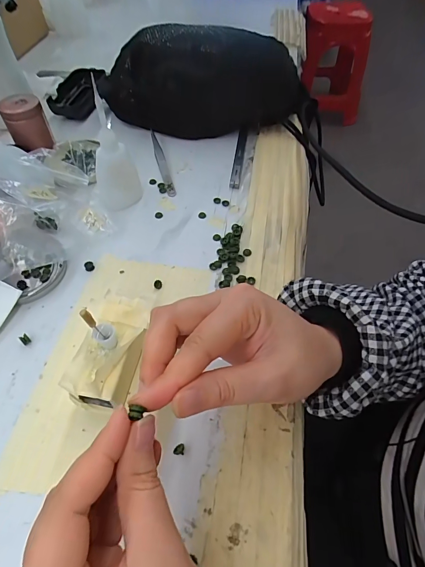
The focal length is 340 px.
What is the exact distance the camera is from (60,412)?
247 mm

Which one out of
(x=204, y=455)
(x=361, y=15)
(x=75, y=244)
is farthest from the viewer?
(x=361, y=15)

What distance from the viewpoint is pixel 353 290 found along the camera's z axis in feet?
1.036

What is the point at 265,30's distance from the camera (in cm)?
84.0

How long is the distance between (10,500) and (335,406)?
22.1 cm

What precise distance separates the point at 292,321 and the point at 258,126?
35.2 cm

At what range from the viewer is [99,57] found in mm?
766

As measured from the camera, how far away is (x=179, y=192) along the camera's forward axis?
38.9cm

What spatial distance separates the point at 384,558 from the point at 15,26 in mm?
951

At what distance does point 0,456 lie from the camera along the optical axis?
0.755 ft

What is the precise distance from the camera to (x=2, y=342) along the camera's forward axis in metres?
0.278

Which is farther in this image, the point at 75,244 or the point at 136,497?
the point at 75,244

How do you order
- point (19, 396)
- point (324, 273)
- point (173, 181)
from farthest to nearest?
point (324, 273) → point (173, 181) → point (19, 396)

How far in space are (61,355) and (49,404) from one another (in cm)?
3.9

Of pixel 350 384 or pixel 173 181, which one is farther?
pixel 173 181

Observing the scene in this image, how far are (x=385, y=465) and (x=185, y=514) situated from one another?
208mm

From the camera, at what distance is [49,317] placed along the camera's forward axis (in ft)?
0.960

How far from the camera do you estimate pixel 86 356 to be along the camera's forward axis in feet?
0.778

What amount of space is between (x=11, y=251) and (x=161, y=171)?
0.621ft

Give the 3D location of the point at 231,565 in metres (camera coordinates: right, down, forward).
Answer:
(0.011, 0.163, 0.197)

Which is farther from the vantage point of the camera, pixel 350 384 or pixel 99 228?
pixel 99 228

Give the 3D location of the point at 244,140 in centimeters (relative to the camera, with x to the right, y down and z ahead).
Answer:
(4.2, -18.8, 44.4)

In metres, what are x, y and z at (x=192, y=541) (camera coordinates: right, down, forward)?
(-0.012, 0.154, 0.203)
